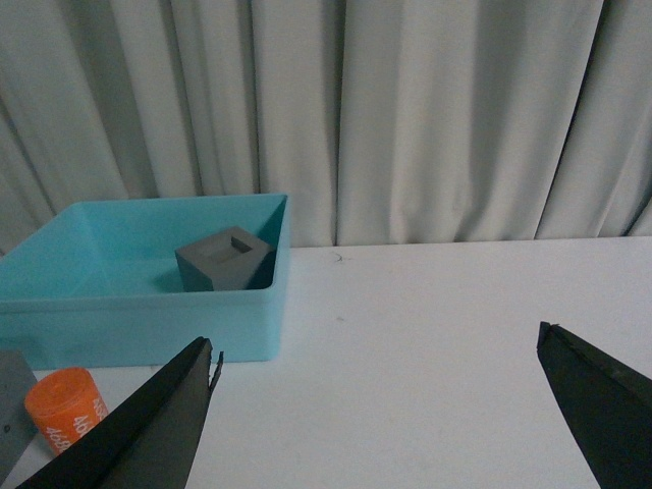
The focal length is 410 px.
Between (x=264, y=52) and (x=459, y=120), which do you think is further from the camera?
(x=459, y=120)

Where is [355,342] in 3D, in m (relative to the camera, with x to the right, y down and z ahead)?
(0.033, 0.108, 0.467)

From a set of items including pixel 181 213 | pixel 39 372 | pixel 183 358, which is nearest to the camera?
pixel 183 358

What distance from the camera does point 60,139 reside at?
21.25 inches

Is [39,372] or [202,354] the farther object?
[39,372]

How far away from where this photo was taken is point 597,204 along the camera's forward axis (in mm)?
603

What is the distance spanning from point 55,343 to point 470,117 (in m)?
0.56

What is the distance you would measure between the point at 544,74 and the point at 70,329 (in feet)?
1.99

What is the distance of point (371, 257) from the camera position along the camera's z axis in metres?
0.62

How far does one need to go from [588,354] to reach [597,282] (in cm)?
56.3

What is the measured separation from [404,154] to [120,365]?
439 mm

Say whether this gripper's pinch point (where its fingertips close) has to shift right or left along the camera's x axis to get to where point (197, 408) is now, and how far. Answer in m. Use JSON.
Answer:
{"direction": "left", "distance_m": 0.037}

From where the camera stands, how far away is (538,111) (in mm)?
519

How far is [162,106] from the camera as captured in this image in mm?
520

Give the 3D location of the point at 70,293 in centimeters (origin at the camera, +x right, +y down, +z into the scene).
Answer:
(-35.3, 6.2, 55.5)

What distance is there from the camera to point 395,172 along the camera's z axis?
22.44 inches

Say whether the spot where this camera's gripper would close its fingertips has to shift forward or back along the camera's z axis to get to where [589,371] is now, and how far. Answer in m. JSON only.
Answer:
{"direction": "back", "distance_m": 0.018}

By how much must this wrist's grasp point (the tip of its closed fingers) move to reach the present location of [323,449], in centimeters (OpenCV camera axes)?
(-1.1, 15.4, 25.5)

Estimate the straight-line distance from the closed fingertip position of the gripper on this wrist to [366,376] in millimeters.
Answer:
344

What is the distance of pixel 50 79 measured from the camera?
49.8cm

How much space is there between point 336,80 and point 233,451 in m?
0.44

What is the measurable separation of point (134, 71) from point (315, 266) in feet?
1.12

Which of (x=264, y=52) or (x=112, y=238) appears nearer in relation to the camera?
(x=264, y=52)

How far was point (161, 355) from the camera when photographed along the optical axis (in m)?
0.43

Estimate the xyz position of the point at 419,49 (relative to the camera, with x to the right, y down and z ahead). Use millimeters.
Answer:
(112, -241, 486)

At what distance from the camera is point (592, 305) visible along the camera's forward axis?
1.680 ft

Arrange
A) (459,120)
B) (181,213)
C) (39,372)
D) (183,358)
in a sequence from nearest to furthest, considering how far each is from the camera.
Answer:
(183,358) → (39,372) → (459,120) → (181,213)
